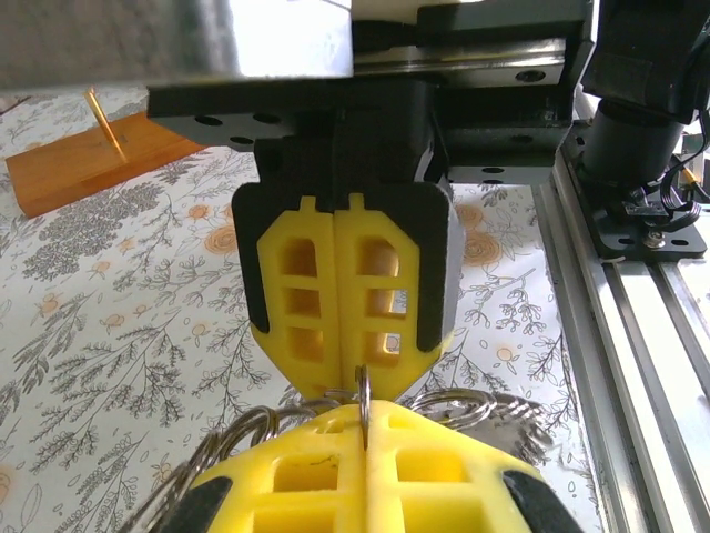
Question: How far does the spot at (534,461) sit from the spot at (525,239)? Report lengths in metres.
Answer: 0.172 m

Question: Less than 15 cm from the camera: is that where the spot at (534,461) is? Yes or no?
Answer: no

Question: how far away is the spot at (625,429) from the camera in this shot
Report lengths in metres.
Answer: 0.225 m

